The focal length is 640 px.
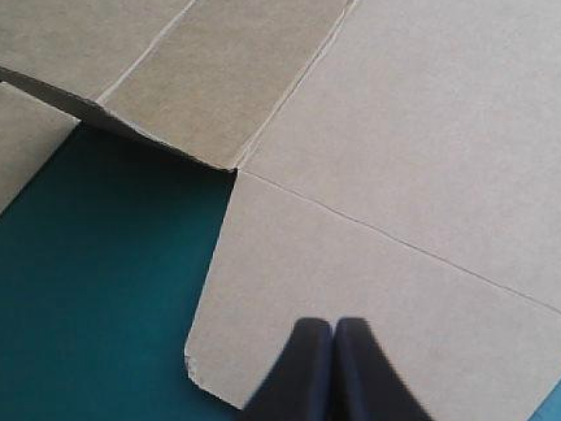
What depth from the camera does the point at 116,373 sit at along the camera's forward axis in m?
0.28

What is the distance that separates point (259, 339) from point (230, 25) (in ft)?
0.63

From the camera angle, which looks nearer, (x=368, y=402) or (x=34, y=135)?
(x=368, y=402)

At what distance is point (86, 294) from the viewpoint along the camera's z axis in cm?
30.3

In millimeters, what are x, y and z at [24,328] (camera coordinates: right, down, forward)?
(-114, 52, 299)

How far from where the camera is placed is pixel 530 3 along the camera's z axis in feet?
1.20

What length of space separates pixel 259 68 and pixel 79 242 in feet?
0.44

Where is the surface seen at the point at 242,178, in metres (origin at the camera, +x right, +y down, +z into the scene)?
(-0.019, -0.016, 0.325)

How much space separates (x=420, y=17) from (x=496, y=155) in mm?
104

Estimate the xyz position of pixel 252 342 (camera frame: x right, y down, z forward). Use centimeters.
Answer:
(-1.2, 5.7, 28.1)

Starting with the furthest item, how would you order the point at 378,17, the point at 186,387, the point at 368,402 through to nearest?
the point at 378,17 > the point at 186,387 > the point at 368,402

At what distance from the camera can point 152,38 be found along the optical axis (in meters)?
0.38

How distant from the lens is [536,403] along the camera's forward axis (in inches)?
10.02

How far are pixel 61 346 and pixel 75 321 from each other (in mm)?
12

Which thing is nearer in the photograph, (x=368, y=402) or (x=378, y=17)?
(x=368, y=402)

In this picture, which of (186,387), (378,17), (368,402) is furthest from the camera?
(378,17)

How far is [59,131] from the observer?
13.89 inches

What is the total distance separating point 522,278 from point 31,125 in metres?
0.26

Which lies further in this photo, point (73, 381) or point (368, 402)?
point (73, 381)

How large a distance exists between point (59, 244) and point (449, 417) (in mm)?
196

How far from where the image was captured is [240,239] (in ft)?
1.01

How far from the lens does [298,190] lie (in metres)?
0.32

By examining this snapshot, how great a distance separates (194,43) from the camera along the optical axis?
37.5 centimetres
